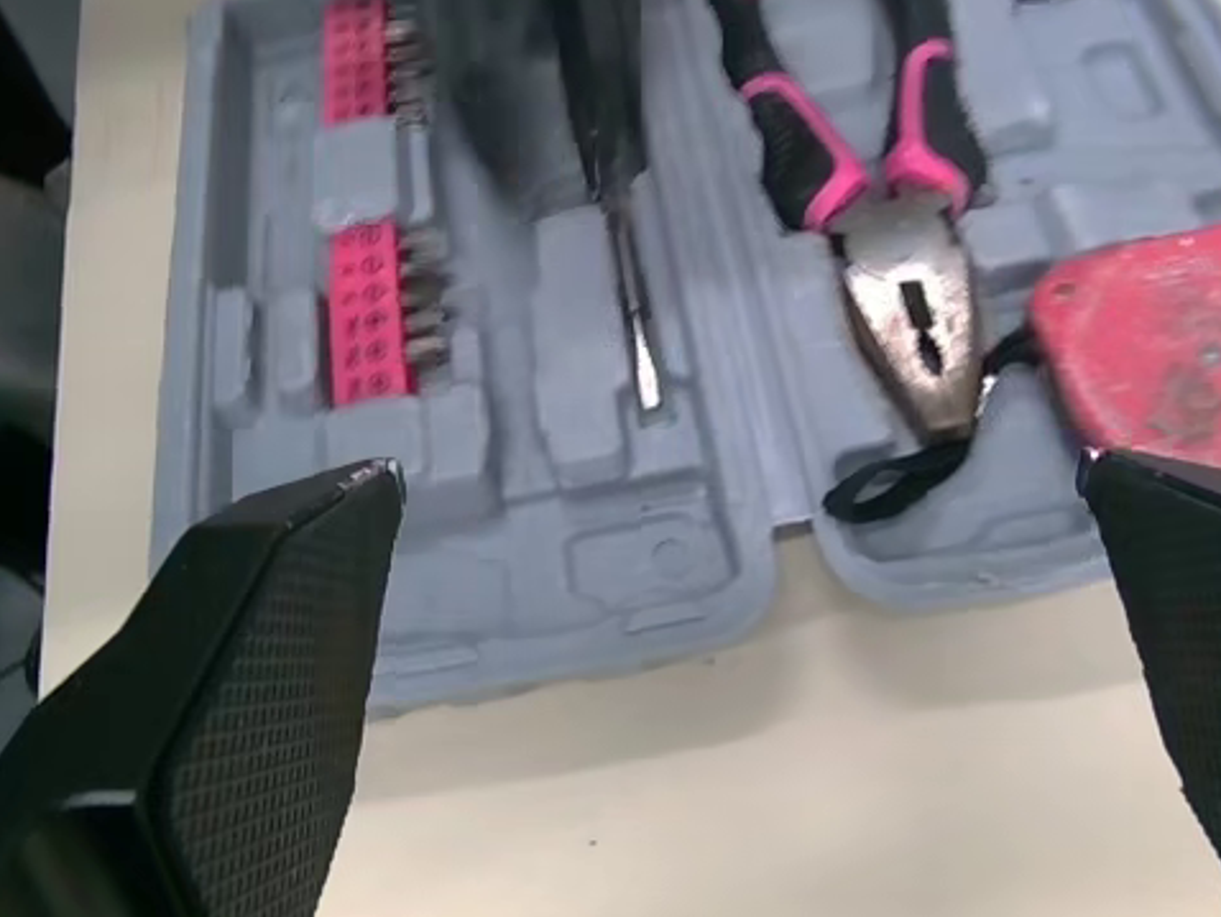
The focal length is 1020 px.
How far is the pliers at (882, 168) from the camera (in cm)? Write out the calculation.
Real size ≈ 4.7 cm
Endpoints: (769, 197), (979, 144)
Size in the image = √((979 - 769)² + (197 - 144)²) = 217 px
Depth = focal length · real size / size in the image = 1020 · 4.7 / 217 = 22.1 cm
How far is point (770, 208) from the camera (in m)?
0.22
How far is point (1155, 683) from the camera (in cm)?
9.0
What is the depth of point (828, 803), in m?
0.18
